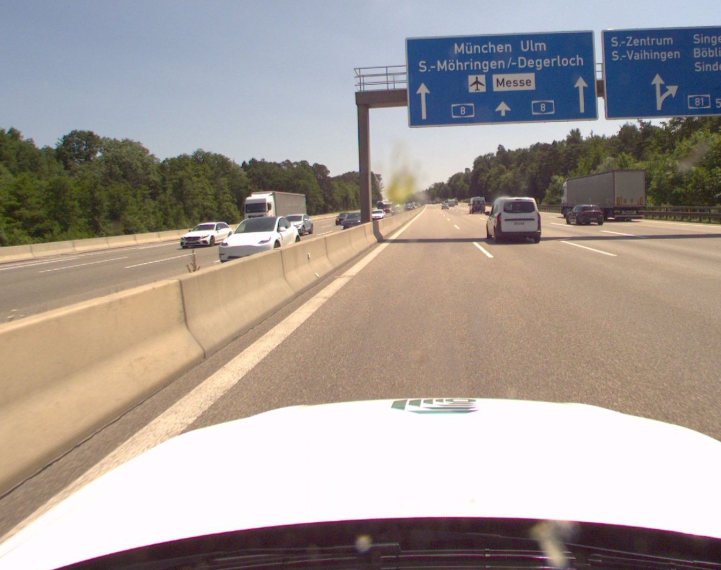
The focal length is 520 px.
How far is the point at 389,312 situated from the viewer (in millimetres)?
7428

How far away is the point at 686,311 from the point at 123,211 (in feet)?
268

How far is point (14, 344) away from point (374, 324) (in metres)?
4.02

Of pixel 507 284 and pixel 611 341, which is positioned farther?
pixel 507 284

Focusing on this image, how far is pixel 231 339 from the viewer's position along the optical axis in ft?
20.7

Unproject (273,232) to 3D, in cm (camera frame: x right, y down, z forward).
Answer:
(-315, -200, 1998)

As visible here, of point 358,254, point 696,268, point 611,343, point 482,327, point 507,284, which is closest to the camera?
point 611,343

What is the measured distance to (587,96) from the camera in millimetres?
22310

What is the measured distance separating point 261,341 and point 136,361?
166cm

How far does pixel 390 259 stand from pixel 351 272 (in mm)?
2902

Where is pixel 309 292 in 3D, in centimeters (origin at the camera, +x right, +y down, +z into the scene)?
(-82, 9, 936)

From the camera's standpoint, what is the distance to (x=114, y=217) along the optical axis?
79061 millimetres

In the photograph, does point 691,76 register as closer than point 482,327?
No

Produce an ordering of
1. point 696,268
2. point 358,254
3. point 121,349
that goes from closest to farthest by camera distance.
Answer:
1. point 121,349
2. point 696,268
3. point 358,254

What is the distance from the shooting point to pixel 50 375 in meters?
3.82

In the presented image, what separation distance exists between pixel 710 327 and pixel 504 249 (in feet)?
36.9

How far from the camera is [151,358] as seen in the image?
4814mm

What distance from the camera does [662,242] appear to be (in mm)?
17386

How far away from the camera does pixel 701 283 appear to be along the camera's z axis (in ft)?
28.8

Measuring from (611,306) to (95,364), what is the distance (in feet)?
20.7

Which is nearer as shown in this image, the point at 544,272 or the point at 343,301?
the point at 343,301

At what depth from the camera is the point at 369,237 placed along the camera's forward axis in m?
20.0

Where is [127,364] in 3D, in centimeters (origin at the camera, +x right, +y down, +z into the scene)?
(-181, 59, 458)
